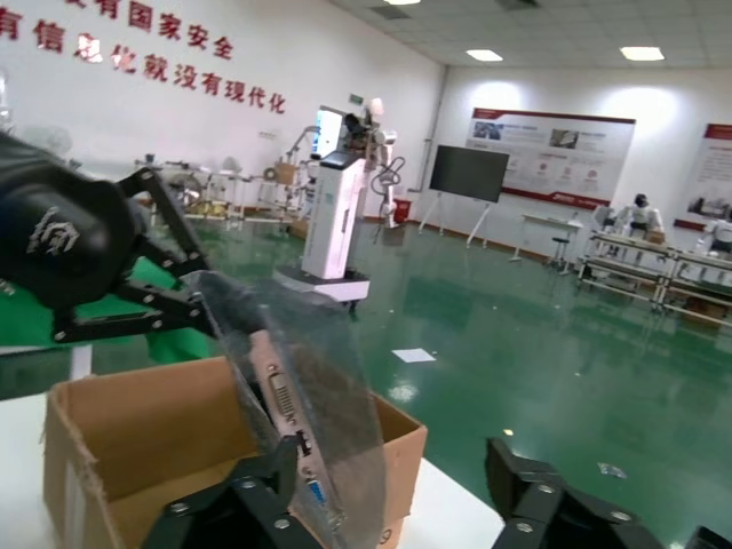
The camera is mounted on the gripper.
1. Give me the depth of point (655, 478). [m] Just the number.
2.07
2. Which sits further from the lens, point (351, 307) or point (662, 22)?
point (662, 22)
3. How far does point (662, 22) sit from point (166, 130), in m? Just the number.
6.38
4. Camera-wise, point (166, 130) or point (690, 352), which is closer?
point (690, 352)
5. What distance is point (598, 349) from the camera at, in m? Just the number.
3.91
6. Where along the depth axis is point (42, 265), counting from the camera, in m? Just the number.
0.24
7. What's the length of the vector from point (690, 352) to point (655, 478), in m? Just the number.
2.88
8. What is the direct line distance between point (42, 265) and point (598, 349), in m? Just the number.
4.32
